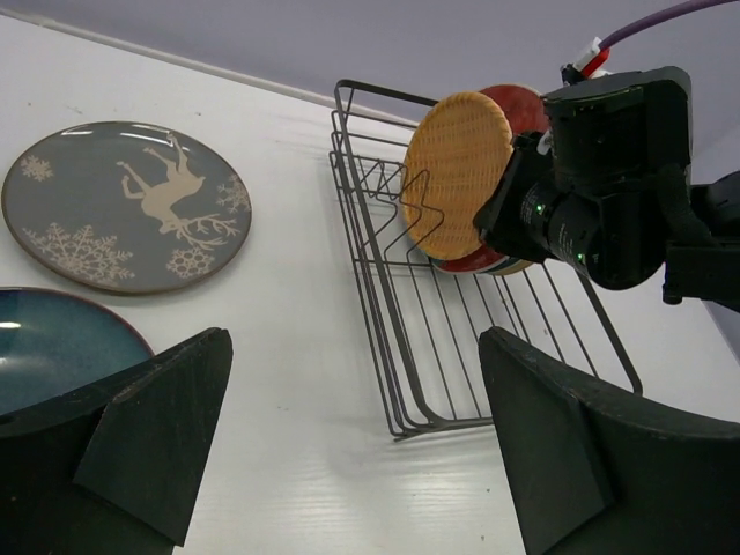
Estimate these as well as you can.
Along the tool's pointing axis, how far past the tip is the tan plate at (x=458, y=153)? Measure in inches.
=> 13.4 in
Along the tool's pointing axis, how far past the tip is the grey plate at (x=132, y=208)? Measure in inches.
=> 10.0 in
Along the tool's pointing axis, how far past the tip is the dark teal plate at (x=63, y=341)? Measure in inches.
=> 4.0 in
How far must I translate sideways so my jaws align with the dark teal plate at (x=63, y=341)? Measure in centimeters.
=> 23.3 cm to the left
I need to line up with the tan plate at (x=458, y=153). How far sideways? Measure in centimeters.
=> 10.0 cm to the right
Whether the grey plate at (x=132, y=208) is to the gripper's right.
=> no
